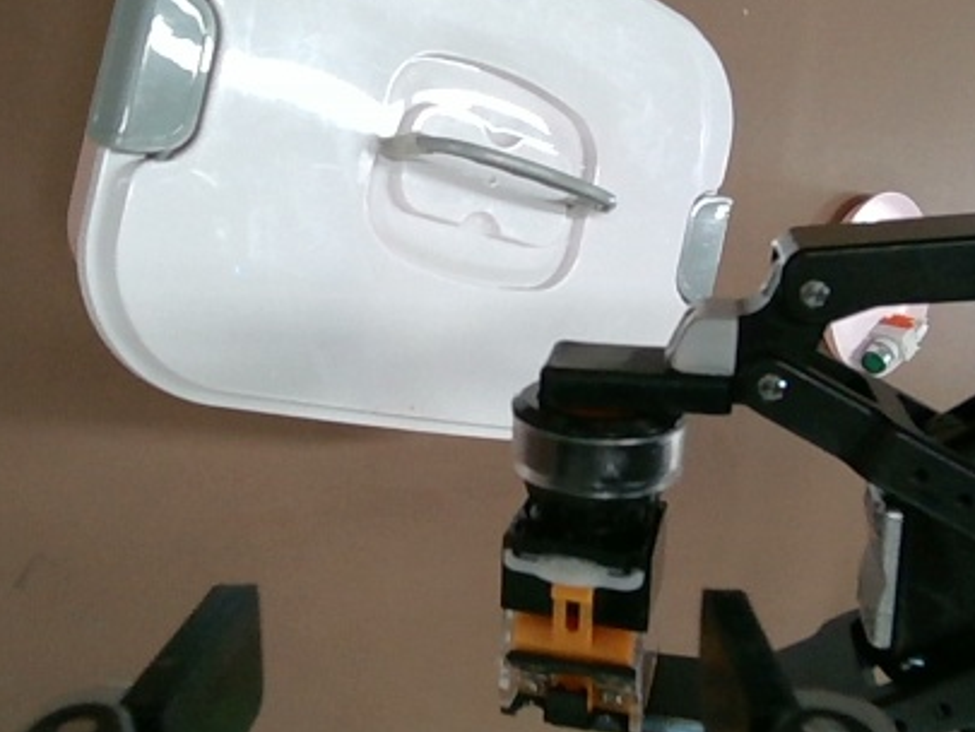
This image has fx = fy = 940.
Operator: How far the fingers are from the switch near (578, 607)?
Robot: 4.9 cm
